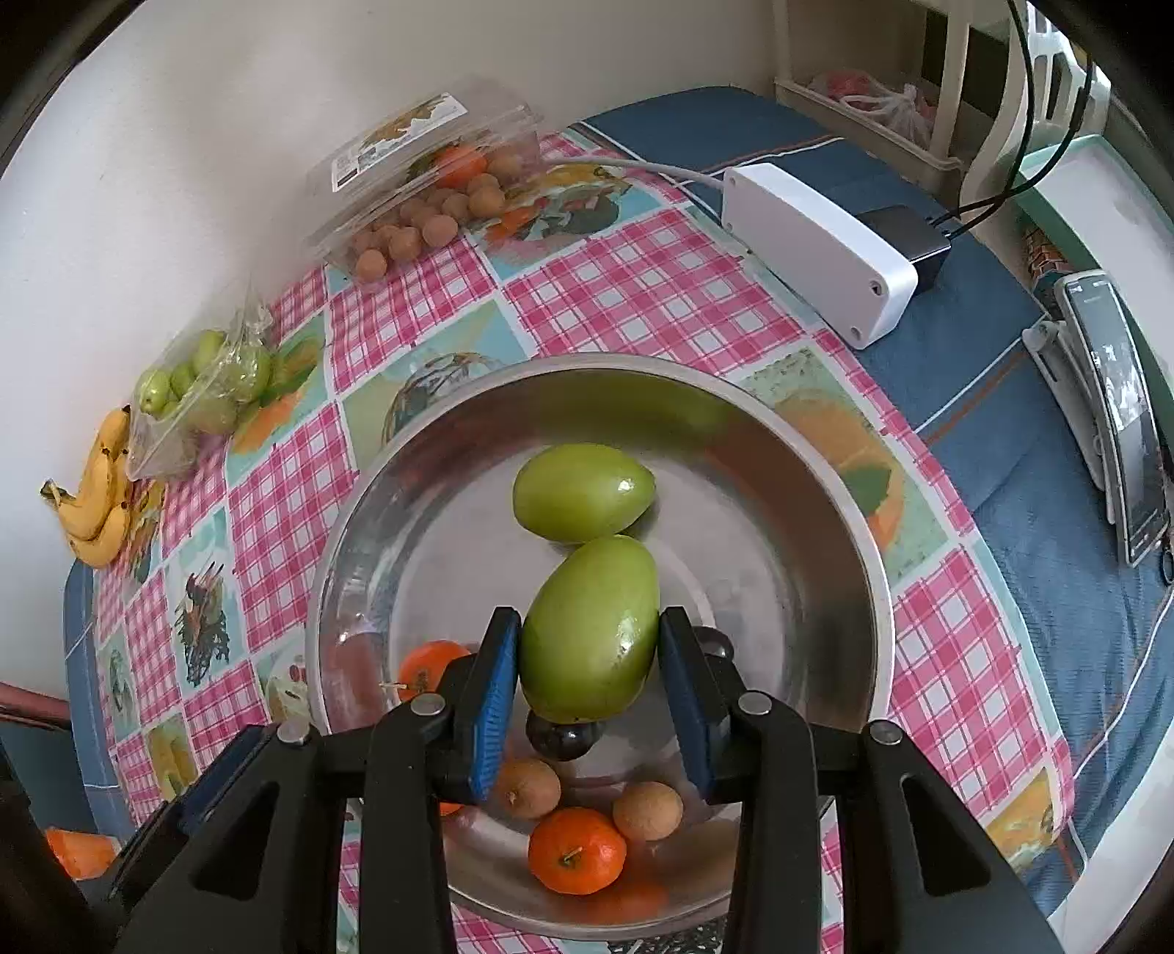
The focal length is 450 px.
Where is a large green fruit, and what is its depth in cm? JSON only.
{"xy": [588, 630], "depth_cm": 10.7}
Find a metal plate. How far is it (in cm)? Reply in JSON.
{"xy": [756, 534], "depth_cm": 17.1}
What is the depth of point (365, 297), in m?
0.29
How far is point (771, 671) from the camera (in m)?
0.16
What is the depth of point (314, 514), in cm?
23.2
